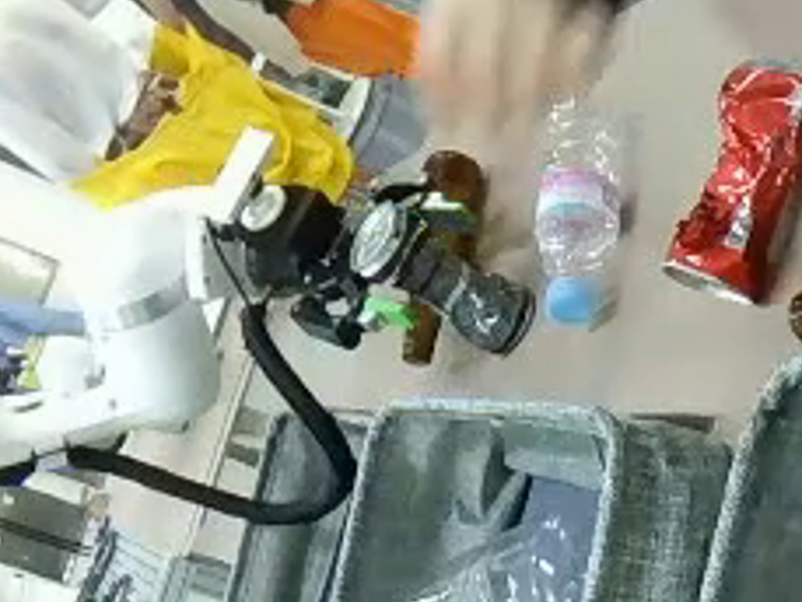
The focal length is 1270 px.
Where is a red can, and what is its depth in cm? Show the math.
Location: (768, 103)
Edges: (710, 289), (785, 66)
Size in the image = sqrt((785 - 710)**2 + (289 - 66)**2) = 235 px
True size ~ 12.4 cm
Distance = focal length * true size / size in the image = 1270 * 12.4 / 235 = 67.0 cm
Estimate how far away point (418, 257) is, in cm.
94.5
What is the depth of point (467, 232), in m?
1.01
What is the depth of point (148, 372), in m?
0.99
